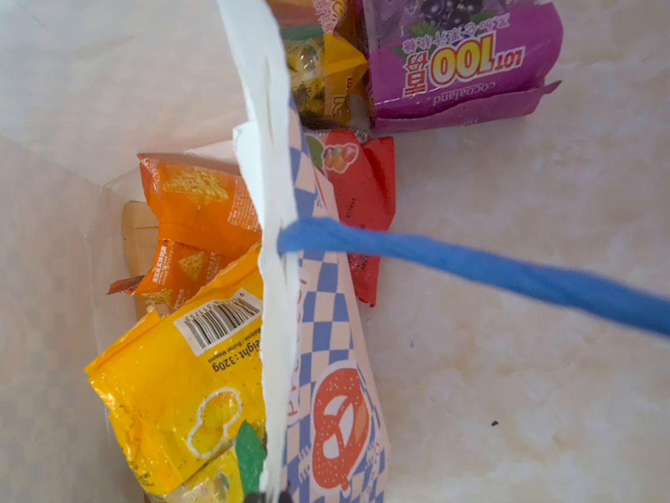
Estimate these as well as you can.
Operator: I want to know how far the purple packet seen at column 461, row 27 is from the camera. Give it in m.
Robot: 0.329 m
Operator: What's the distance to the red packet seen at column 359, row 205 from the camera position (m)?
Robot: 0.323 m
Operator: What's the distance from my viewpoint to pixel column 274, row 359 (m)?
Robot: 0.086 m
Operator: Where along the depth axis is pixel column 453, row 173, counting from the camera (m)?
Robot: 0.375 m
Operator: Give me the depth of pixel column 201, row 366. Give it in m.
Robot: 0.183 m
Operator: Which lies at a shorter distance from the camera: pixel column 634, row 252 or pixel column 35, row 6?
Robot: pixel column 35, row 6
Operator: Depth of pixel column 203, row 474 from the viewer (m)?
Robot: 0.180 m
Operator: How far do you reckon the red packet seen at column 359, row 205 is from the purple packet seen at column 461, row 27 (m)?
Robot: 0.140 m
